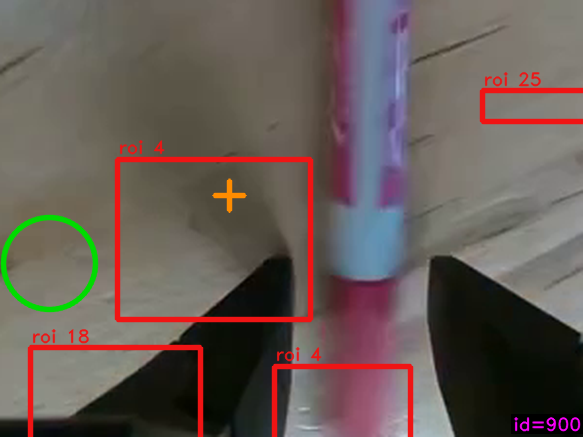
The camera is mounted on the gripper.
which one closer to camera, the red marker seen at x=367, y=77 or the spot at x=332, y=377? the red marker seen at x=367, y=77
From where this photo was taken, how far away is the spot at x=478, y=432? 83 mm
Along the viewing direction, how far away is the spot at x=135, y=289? 110 mm
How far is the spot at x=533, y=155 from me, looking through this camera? 114 mm
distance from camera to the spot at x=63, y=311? 109 mm
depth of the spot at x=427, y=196 114 mm
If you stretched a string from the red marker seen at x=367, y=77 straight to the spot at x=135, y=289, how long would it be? 53 mm
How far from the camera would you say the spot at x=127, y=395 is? 64 mm
